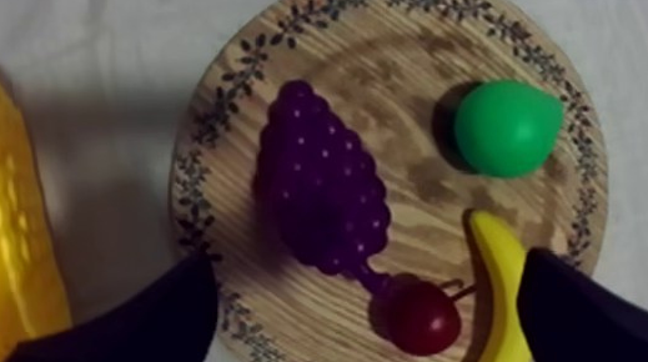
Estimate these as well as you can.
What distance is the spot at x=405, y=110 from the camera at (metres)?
Roughly 0.329 m from the viewpoint.

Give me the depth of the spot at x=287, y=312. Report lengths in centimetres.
Roughly 31.5 cm.

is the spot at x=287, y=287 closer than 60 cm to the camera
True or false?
True.

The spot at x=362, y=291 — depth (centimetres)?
32.7 cm, roughly.

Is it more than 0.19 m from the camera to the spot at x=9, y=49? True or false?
True.

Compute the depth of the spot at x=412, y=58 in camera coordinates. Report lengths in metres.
I'd estimate 0.329 m.

